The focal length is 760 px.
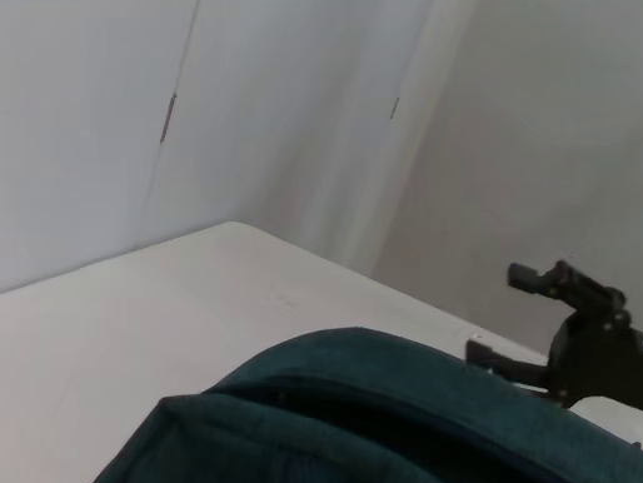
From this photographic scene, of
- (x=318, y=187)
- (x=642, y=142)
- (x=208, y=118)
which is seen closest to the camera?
(x=208, y=118)

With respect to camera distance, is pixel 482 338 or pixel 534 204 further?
pixel 534 204

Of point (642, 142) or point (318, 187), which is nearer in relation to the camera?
point (318, 187)

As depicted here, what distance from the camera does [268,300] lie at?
0.640m

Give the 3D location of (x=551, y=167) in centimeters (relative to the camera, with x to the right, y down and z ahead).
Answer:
(37.4, -12.1, 125.2)

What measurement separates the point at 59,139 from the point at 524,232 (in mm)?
942

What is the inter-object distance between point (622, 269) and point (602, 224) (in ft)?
0.257

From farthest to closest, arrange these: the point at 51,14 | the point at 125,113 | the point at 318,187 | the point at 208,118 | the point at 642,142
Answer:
the point at 642,142 → the point at 318,187 → the point at 208,118 → the point at 125,113 → the point at 51,14

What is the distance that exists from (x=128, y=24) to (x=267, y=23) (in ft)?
0.622

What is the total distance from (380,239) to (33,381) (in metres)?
0.977

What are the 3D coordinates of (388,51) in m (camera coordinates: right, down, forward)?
(0.086, -0.244, 0.983)

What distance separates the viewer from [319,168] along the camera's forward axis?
939 mm

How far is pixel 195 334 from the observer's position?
0.537m

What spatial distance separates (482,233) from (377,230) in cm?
17.9

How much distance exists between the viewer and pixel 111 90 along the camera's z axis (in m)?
0.516

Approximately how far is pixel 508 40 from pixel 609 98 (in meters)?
0.183

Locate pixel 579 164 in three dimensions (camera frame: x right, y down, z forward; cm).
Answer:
(41.4, -12.4, 123.7)

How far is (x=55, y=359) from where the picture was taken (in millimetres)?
451

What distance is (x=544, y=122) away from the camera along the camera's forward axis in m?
1.243

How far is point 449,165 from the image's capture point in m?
1.309

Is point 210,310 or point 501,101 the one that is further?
point 501,101

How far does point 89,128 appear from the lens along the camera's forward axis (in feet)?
1.684

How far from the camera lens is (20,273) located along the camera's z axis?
1.693ft
